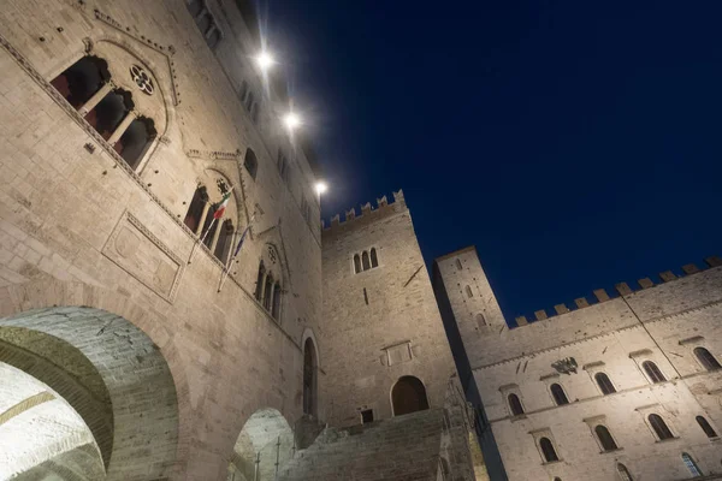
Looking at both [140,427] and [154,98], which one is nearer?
[140,427]

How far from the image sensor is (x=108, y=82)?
19.8 feet

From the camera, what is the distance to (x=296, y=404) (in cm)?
955

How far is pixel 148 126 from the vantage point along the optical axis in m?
6.83

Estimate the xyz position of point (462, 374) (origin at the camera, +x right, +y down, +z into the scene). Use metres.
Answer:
(7.24, 9.55, 24.44)

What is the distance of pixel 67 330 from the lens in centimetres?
482

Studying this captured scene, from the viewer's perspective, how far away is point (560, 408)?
16906 millimetres

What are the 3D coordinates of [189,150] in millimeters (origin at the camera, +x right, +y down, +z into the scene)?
(-3823, -1999, 7652)

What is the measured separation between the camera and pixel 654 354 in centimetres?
1642

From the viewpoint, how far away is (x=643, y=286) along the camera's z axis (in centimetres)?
1839

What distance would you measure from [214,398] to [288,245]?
6.85 m

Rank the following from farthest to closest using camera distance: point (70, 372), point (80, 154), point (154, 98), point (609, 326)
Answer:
point (609, 326)
point (154, 98)
point (70, 372)
point (80, 154)

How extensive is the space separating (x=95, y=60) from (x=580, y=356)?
21753mm

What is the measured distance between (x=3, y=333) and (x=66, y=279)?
7.29 ft

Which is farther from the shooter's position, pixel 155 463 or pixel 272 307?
pixel 272 307

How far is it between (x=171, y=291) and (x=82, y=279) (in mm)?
1552

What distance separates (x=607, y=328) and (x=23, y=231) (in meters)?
22.2

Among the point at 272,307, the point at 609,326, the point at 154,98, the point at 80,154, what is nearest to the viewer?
the point at 80,154

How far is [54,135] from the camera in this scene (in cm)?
457

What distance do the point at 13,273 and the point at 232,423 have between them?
14.7ft

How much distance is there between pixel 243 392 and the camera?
721cm

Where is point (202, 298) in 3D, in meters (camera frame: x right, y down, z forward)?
(-3.10, 1.14, 6.71)
